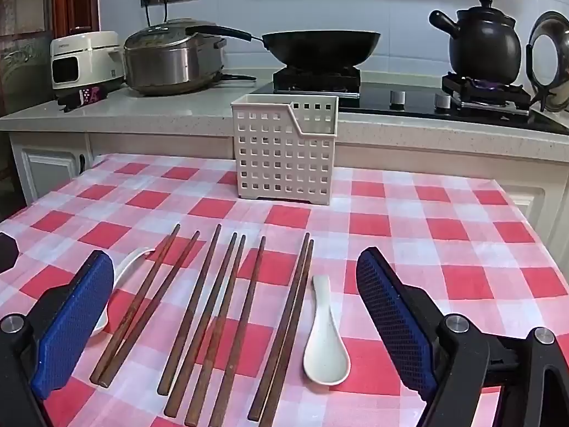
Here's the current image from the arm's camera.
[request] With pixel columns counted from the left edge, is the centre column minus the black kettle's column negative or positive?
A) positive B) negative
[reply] B) negative
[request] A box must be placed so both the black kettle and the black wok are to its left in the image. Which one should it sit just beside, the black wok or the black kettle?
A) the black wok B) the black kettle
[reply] B) the black kettle
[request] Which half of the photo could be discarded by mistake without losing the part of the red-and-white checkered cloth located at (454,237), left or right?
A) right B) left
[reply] B) left
